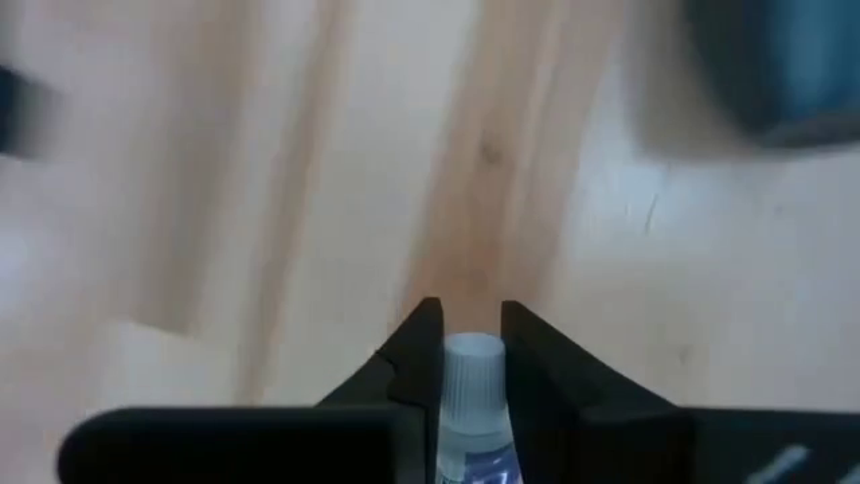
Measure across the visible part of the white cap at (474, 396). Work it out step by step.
Physical size ≈ 2.1 cm
Endpoints: (474, 334), (474, 434)
Apparent size = 434 − 334 = 100 px
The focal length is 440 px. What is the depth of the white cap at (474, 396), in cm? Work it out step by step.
Depth = focal length × physical size ÷ apparent size = 440 × 2.1 ÷ 100 = 9.2 cm
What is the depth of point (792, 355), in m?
0.126
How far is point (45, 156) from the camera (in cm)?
14.3
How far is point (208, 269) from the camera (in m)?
0.142
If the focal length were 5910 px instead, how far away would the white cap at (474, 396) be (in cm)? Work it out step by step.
Depth = focal length × physical size ÷ apparent size = 5910 × 2.1 ÷ 100 = 124.1 cm
